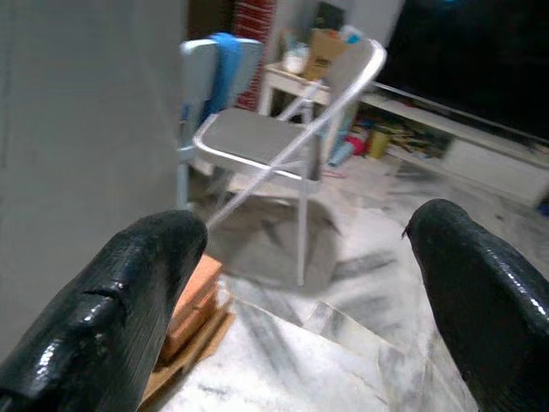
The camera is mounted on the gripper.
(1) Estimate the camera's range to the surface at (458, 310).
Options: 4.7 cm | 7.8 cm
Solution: 7.8 cm
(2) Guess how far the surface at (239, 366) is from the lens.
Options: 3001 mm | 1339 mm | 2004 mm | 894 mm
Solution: 894 mm
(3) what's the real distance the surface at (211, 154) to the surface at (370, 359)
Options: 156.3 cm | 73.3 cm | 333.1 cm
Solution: 73.3 cm
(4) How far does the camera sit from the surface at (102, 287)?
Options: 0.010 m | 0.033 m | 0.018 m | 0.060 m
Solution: 0.060 m
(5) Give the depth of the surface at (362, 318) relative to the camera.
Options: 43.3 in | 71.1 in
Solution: 43.3 in
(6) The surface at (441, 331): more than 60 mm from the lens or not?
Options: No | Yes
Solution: Yes
